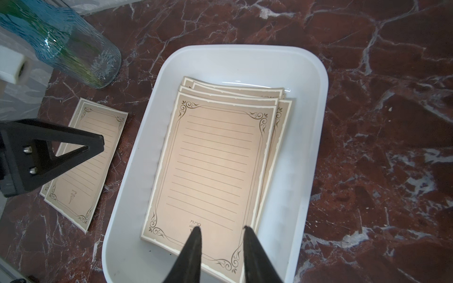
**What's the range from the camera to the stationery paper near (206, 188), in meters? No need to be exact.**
0.27 m

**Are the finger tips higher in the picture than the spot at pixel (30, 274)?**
Yes

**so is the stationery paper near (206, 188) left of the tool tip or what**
Yes

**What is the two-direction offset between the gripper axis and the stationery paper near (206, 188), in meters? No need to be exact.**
0.03 m to the left; 0.10 m down

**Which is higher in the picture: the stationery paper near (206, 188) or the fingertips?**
The stationery paper near (206, 188)

